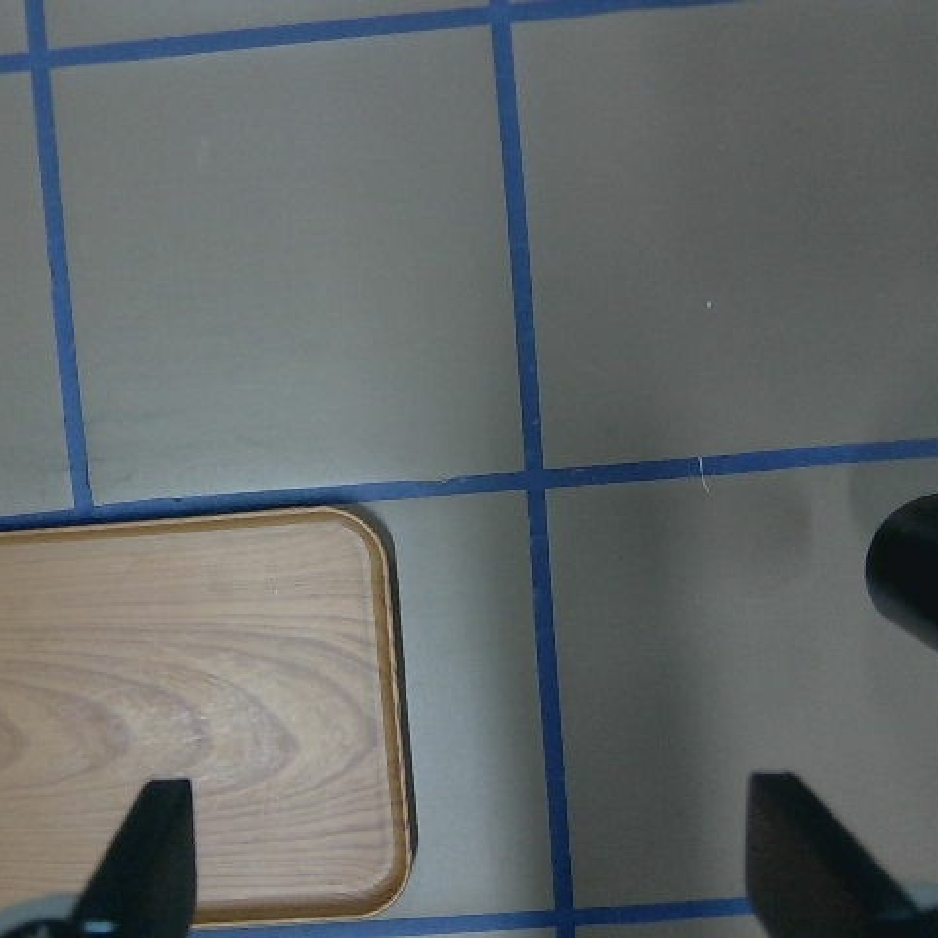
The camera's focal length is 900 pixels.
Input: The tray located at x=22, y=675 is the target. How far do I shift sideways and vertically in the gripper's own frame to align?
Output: Left by 0.217 meters, down by 0.089 meters
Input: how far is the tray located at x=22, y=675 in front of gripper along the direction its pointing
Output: 0.328 meters
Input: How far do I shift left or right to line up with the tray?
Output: Left by 0.217 meters
